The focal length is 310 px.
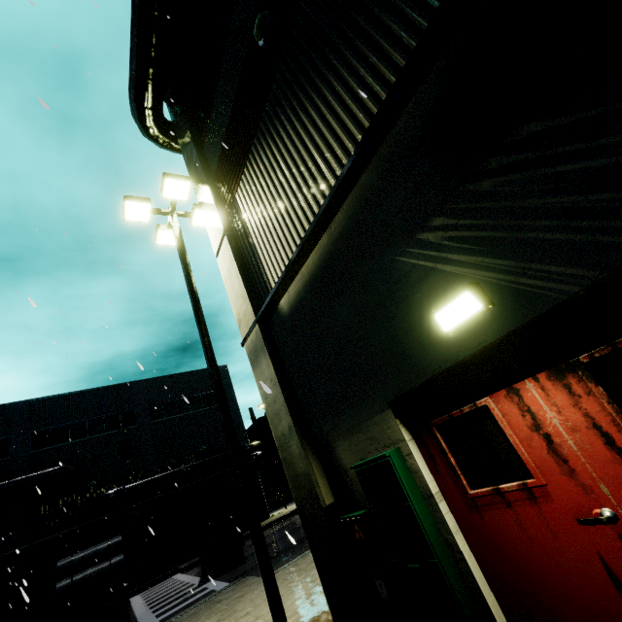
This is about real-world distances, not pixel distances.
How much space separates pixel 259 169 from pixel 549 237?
5.19m

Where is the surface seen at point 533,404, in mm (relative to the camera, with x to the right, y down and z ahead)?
(1887, 797, 2643)

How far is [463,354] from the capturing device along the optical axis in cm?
300

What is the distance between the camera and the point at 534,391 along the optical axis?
263 centimetres

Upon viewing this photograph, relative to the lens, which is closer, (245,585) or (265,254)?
(265,254)

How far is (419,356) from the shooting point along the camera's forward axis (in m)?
3.40

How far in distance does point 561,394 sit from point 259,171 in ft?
19.1

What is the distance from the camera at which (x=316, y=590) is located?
6.35 metres

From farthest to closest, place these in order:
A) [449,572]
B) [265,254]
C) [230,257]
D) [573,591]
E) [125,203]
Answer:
[125,203] > [230,257] > [265,254] > [449,572] > [573,591]

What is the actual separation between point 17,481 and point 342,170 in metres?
29.6

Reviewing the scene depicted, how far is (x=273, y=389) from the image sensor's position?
5.82 meters

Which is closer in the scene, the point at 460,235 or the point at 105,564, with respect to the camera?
the point at 460,235

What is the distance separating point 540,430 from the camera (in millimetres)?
2609

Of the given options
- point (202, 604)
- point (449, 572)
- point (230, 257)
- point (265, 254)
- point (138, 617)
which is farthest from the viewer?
point (138, 617)

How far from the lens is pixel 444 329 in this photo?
9.66 feet

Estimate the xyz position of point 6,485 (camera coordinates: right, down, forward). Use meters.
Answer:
(-20.19, 11.56, 20.61)

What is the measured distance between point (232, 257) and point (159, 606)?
15456 millimetres

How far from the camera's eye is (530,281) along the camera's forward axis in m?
2.50

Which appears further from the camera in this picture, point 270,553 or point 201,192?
point 270,553

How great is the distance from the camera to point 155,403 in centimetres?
2852

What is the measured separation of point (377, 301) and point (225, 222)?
16.3ft

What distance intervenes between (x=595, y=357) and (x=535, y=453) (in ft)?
3.19

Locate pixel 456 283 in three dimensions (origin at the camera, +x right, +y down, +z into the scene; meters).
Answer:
(1.40, -0.27, 3.00)
